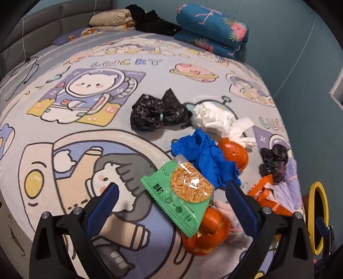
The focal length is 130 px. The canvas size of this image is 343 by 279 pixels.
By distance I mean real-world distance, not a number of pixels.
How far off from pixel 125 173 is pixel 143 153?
0.132 ft

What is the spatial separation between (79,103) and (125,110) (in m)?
0.114

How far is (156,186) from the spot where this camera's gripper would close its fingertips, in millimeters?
17

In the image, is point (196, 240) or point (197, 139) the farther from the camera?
point (197, 139)

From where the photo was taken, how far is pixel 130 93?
0.276 meters

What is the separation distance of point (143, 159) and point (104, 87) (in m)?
0.226

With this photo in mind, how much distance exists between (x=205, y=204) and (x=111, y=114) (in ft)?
0.699

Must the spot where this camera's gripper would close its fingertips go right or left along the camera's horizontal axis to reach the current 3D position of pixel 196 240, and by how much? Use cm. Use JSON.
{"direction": "right", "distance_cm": 2.5}

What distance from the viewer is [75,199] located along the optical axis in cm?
11.9

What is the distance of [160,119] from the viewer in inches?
8.50

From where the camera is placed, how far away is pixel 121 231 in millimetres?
116

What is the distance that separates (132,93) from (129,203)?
9.37 inches

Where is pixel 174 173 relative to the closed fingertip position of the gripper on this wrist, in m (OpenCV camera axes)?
(0.003, -0.005, 0.011)

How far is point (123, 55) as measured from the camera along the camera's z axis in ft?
1.347

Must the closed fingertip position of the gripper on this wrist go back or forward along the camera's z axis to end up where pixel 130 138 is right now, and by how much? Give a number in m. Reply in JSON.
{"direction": "forward", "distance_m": 0.070}

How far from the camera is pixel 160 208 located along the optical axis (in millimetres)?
148

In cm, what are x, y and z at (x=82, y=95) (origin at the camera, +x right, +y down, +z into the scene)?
(-21.0, -12.0, 24.2)

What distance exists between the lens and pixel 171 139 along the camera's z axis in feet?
0.725

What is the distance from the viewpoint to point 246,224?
6.8 centimetres

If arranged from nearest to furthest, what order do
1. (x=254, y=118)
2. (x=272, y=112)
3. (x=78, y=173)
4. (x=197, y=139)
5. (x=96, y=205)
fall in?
(x=96, y=205)
(x=78, y=173)
(x=197, y=139)
(x=254, y=118)
(x=272, y=112)

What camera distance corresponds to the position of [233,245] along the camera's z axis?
12.4 centimetres

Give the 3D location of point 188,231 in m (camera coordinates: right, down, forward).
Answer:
(0.016, 0.080, 0.103)

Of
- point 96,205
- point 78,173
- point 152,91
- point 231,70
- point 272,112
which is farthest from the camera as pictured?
point 231,70

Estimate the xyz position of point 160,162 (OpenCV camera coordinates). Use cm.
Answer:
(-1.5, 2.4, 18.8)

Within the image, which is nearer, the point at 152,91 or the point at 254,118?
the point at 152,91

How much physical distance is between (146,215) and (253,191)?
147mm

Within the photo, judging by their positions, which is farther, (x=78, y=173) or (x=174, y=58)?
(x=174, y=58)
